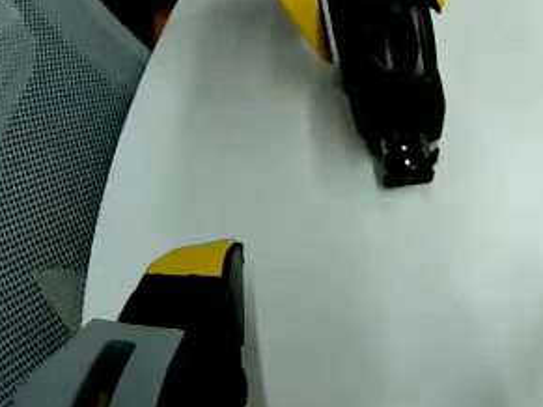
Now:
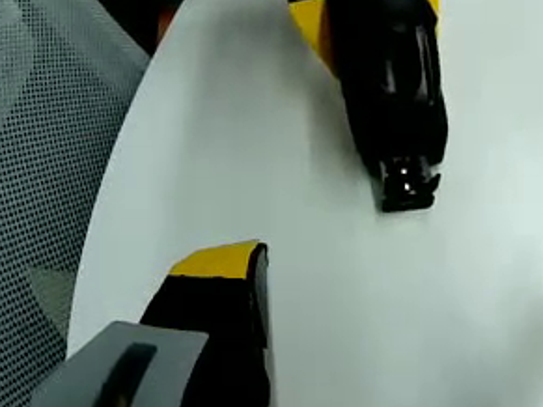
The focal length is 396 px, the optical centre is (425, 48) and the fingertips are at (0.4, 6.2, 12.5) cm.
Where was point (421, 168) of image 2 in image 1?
[420, 144]
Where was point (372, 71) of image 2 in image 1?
[370, 49]
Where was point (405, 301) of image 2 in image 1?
[409, 276]
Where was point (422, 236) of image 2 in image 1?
[424, 210]
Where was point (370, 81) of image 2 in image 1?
[368, 59]
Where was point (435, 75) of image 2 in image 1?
[432, 53]
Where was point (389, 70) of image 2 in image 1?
[387, 47]
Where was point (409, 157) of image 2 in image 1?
[409, 134]
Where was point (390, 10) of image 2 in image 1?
out of view
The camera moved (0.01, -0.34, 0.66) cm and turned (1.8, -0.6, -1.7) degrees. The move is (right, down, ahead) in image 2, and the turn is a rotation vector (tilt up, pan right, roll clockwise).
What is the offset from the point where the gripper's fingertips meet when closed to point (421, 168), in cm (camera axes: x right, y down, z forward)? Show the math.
Match in image 1: (420, 144)
Lens distortion: too large to triangulate
Depth ≈ 17.7 cm
Right of the camera ≈ -0.2 cm
Down from the camera ≈ 5.6 cm
Offset = (right, down, depth) - fingertips = (-0.2, 5.6, 17.7) - (0.4, 6.2, 12.5) = (-0.6, -0.6, 5.2) cm
Would closing now pinch that exact spot? no
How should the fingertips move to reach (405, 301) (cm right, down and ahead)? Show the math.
Match in image 1: (409, 276)
Lens distortion: too large to triangulate
Depth ≈ 13.5 cm
Right of the camera ≈ -0.8 cm
Down from the camera ≈ 10.1 cm
Offset = (right, down, depth) - fingertips = (-0.8, 10.1, 13.5) - (0.4, 6.2, 12.5) = (-1.2, 3.9, 1.0) cm
Would closing now pinch that exact spot? no
